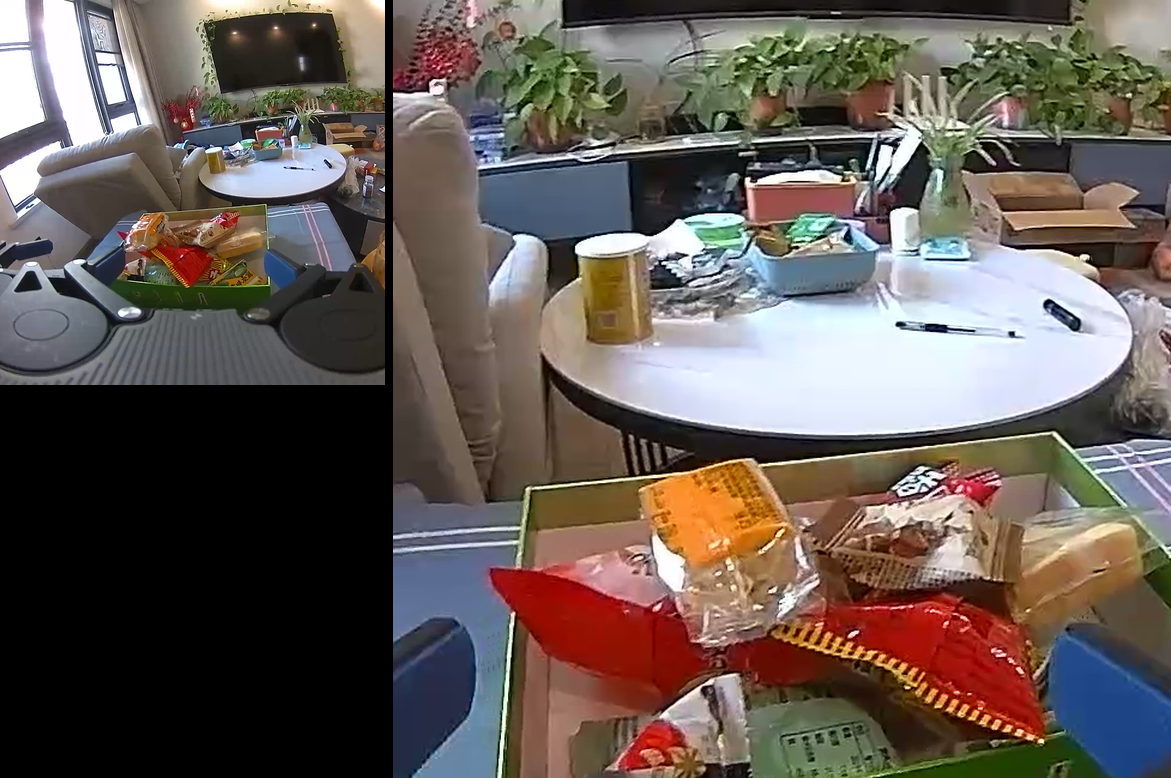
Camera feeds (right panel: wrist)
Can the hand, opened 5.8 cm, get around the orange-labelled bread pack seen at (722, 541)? Yep
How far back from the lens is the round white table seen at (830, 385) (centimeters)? That's 93.0 cm.
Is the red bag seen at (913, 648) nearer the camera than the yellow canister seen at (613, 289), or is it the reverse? It looks like the red bag is nearer.
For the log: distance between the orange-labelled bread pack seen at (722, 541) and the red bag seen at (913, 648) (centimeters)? Just about 7.3 cm.
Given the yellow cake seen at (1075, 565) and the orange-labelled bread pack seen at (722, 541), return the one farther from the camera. The yellow cake, it's more distant.
